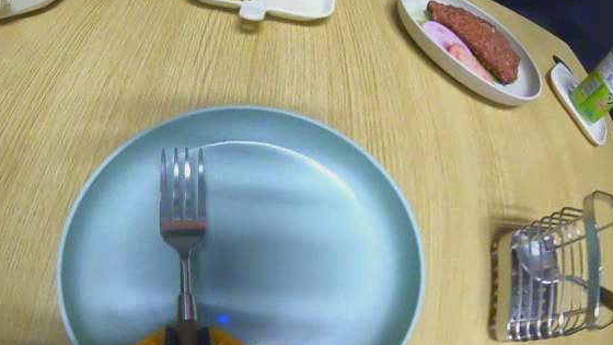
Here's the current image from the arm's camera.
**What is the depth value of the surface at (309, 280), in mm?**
198 mm

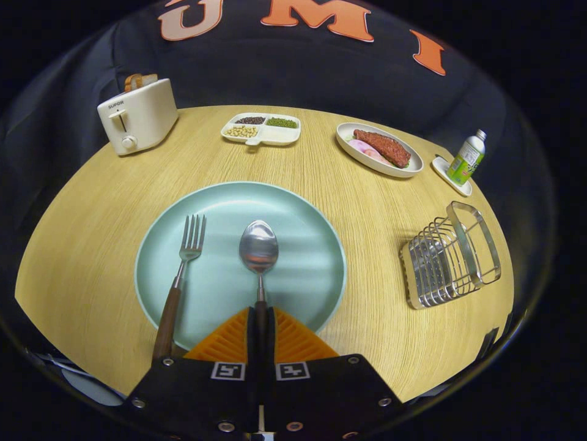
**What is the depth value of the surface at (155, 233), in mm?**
173 mm

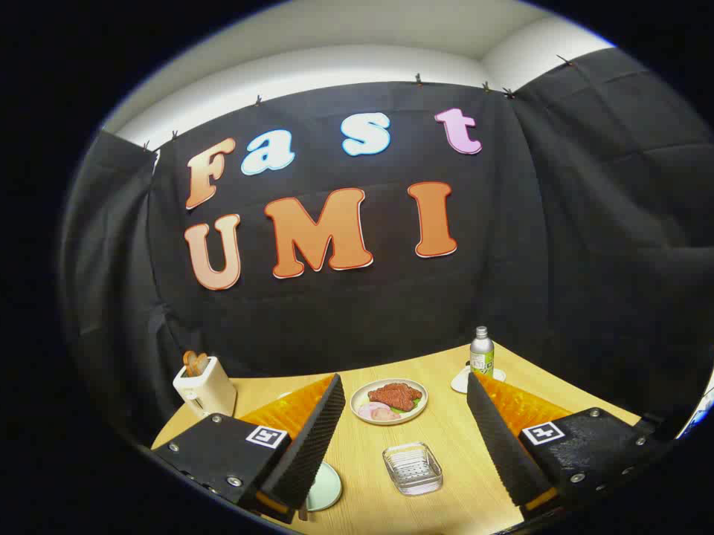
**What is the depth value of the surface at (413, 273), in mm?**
793 mm

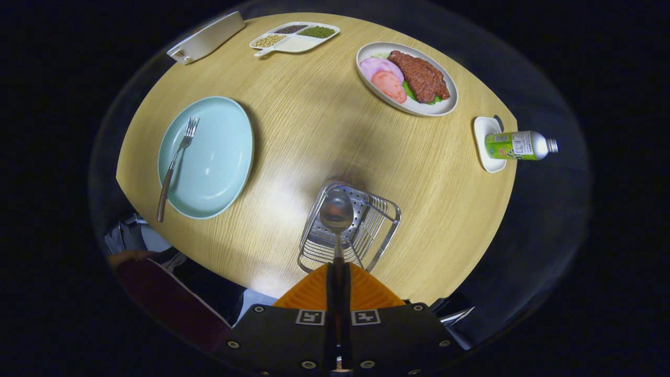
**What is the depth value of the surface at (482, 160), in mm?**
251 mm

